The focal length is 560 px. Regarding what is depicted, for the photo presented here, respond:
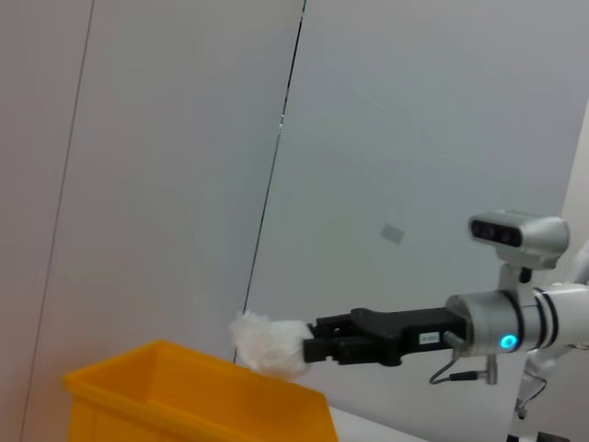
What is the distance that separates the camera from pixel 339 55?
0.813 m

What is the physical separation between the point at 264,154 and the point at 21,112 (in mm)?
428

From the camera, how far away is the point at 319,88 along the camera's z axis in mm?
824

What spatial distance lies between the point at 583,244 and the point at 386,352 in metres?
2.113

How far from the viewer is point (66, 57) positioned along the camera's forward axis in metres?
0.455

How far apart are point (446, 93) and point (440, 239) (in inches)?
7.87

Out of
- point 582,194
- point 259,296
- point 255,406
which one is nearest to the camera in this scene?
point 255,406

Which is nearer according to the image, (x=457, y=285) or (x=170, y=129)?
(x=170, y=129)

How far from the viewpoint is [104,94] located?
499mm

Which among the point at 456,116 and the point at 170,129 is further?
the point at 456,116

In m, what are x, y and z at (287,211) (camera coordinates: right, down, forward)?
(-0.001, -0.018, 0.844)

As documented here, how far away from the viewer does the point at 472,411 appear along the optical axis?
2.489 feet

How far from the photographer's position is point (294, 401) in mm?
525

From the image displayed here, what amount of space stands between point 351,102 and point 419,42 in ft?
0.397

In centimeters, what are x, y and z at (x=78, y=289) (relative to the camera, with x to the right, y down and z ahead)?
(-19.5, 6.2, 52.4)

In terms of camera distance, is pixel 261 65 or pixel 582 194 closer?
pixel 261 65

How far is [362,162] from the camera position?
0.807 metres

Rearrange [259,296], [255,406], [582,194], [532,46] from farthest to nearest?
[582,194] > [259,296] > [532,46] > [255,406]

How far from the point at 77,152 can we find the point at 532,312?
1.321 feet

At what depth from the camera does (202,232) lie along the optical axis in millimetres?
704

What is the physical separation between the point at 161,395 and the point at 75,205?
0.209m

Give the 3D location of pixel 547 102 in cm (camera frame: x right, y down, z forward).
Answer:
(33.3, -15.5, 72.8)

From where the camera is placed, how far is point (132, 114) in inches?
21.14
